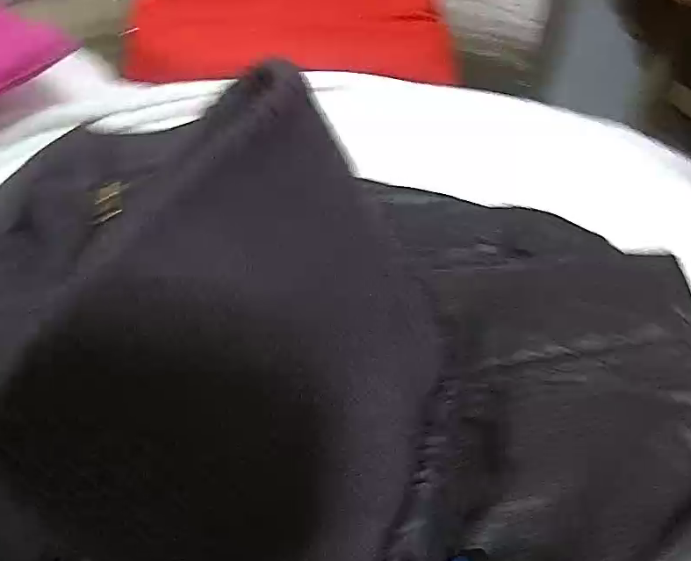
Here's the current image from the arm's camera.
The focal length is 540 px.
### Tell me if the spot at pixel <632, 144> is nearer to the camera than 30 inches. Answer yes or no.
Yes.

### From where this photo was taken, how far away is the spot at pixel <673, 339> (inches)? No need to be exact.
7 inches.

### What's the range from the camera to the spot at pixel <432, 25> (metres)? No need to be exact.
0.62 metres.

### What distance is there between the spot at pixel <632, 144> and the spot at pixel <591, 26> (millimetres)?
455 millimetres.

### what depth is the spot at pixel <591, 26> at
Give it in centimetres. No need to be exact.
80 centimetres.

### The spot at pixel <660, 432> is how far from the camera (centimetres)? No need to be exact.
15 centimetres.

